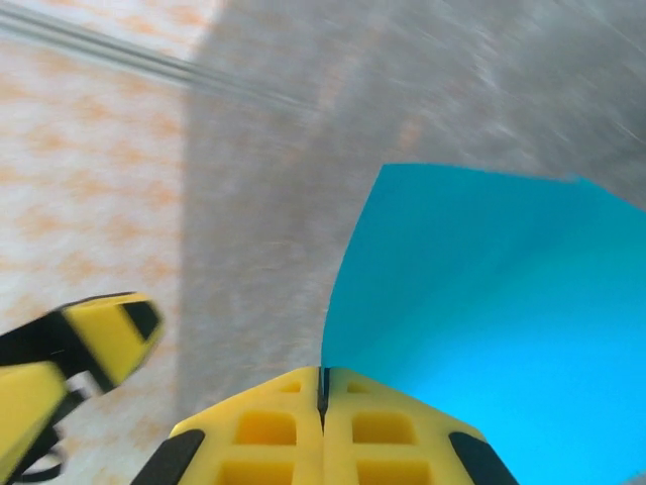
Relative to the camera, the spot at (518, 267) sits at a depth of 18 centimetres.
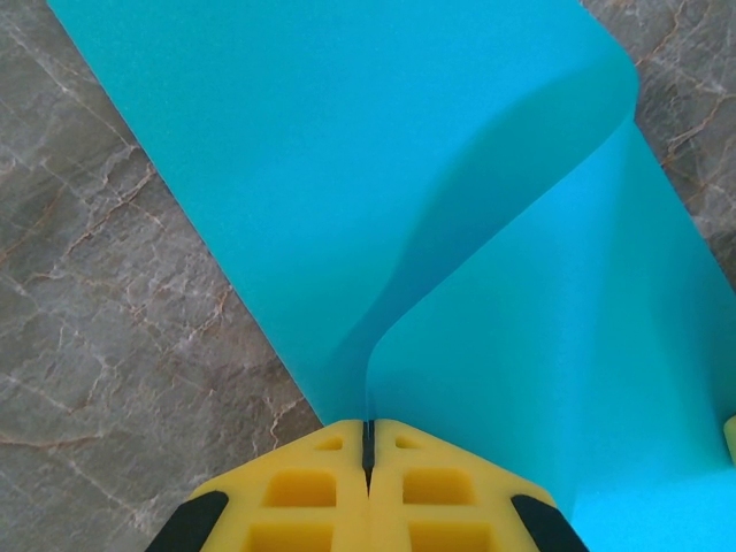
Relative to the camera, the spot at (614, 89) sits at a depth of 10 centimetres.
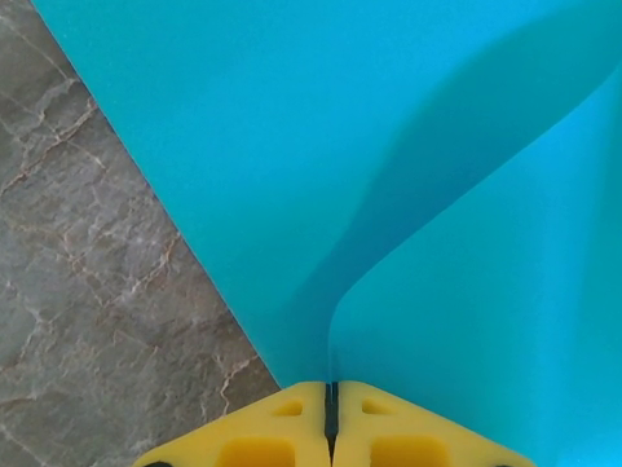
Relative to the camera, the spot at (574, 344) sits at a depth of 10 centimetres.
